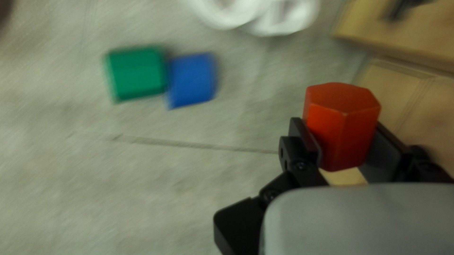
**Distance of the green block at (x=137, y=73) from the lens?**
18.9 cm

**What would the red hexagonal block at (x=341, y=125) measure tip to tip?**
5.2 cm

